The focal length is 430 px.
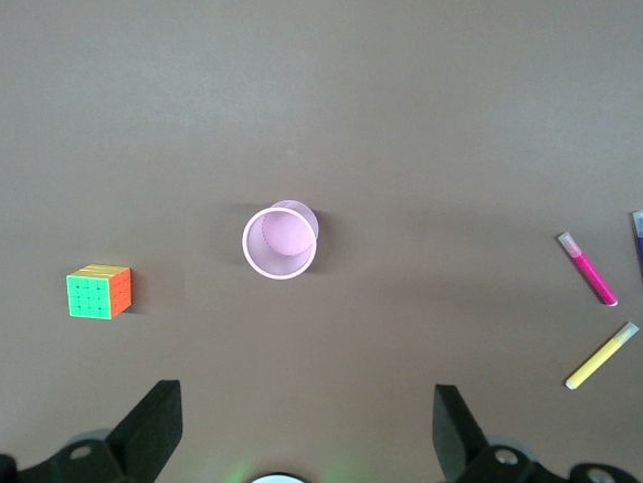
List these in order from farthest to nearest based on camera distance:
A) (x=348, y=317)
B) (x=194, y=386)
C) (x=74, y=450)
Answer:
(x=194, y=386) > (x=348, y=317) > (x=74, y=450)

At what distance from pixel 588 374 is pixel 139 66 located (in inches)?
30.43

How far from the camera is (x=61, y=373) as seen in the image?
0.688m

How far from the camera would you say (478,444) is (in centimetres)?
11.3

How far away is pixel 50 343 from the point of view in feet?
2.223

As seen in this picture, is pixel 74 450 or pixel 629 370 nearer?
pixel 74 450

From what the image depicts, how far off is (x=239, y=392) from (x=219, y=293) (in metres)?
0.166

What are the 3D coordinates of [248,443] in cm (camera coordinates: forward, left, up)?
(69.3, 11.9, -33.0)

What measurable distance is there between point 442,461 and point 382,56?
525 mm

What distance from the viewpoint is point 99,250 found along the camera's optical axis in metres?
0.639

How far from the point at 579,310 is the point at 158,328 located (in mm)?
629

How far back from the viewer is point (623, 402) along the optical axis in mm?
633

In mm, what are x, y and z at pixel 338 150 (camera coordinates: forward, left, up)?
(585, -24, 123)

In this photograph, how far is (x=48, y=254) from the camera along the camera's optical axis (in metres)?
0.646

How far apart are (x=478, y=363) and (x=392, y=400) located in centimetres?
14.4

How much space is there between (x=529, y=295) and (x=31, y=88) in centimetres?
75.4

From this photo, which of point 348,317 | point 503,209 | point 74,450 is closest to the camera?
point 74,450

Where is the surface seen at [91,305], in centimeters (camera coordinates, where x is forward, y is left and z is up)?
(59.5, 31.7, -8.9)

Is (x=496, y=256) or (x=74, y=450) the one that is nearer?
(x=74, y=450)

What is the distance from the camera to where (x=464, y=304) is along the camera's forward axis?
2.028ft

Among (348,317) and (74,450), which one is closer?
(74,450)

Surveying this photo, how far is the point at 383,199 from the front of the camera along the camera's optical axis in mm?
594

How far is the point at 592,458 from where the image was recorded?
65.6 centimetres
